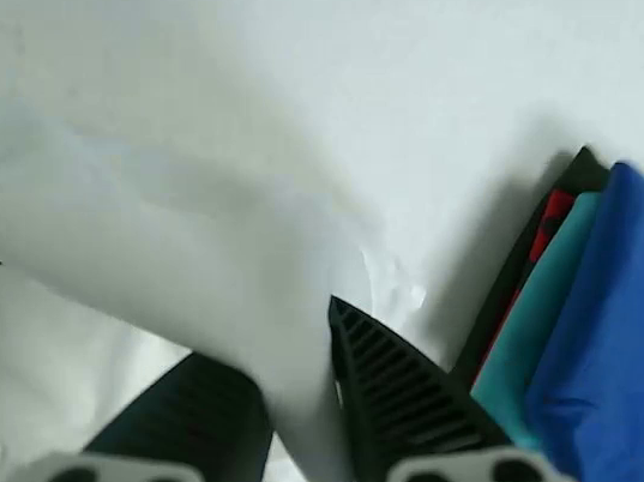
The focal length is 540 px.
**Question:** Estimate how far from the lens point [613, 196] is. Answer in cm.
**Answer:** The depth of point [613, 196] is 22.6cm.

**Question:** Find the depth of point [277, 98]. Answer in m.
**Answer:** The camera sees point [277, 98] at a depth of 0.265m.

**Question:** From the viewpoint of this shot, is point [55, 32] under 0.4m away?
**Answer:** Yes.

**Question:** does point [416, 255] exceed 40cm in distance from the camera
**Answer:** No.

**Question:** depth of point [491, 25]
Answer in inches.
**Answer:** In camera coordinates, point [491, 25] has a depth of 10.8in.

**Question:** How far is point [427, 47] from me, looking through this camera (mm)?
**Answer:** The range from the camera to point [427, 47] is 271mm.

